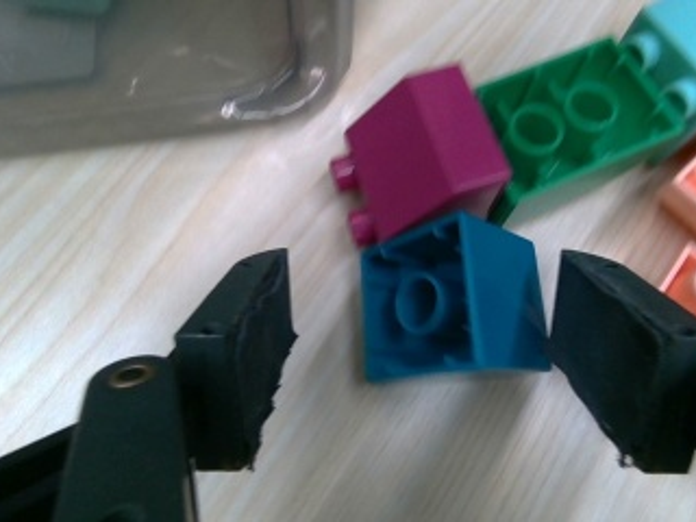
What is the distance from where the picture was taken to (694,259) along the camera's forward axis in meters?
0.101

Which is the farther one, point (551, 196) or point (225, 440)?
point (551, 196)

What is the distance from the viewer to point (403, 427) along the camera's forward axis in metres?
0.112

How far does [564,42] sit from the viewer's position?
5.78 inches

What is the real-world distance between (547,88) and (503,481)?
9.8 cm

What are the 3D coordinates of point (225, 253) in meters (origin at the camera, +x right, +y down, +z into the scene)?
(-0.033, -0.002, 0.129)

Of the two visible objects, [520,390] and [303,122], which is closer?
[520,390]

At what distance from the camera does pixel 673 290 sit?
10.2cm

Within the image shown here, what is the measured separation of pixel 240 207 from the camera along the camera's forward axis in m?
0.133

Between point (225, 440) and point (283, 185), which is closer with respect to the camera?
point (225, 440)

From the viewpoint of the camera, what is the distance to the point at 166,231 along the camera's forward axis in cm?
13.2

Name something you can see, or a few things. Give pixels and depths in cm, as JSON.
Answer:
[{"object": "green brick", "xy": [577, 120], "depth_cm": 11.1}, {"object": "purple brick", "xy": [423, 153], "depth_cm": 10.3}]

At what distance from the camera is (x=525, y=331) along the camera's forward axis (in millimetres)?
91

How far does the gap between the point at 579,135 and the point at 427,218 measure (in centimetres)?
4.5

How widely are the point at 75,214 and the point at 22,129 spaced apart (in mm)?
30

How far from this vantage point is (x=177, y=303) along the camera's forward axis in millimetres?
126

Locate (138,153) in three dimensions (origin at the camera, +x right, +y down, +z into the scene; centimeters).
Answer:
(-6.0, -3.1, 14.1)

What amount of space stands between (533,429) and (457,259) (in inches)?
1.82
